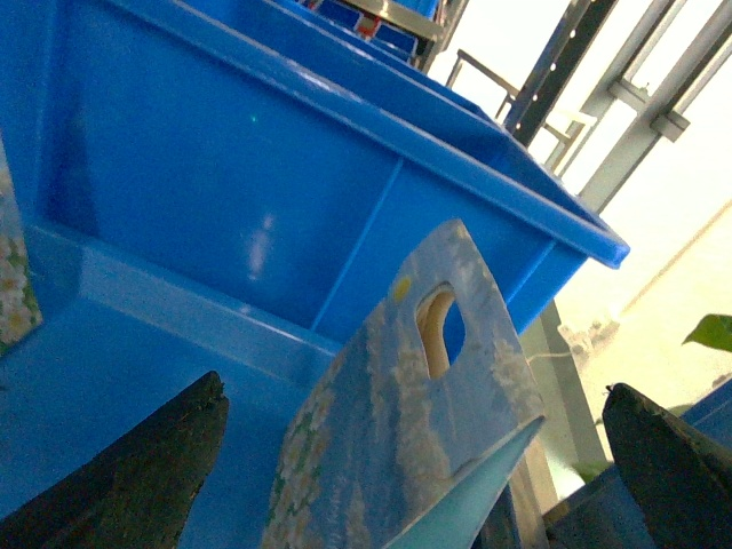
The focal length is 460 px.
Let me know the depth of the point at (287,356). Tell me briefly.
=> 30.0 cm from the camera.
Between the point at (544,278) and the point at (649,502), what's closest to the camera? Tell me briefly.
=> The point at (649,502), I think.
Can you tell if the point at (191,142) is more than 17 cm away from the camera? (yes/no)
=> yes
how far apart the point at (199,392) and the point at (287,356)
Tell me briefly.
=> My estimate is 21.4 cm.
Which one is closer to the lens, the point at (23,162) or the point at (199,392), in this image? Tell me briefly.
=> That would be the point at (199,392).
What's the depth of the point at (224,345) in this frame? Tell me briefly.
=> That's 29.9 cm.
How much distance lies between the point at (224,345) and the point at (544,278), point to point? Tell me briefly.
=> ~20.8 cm
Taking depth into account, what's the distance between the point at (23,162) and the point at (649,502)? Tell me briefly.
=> 34.1 cm
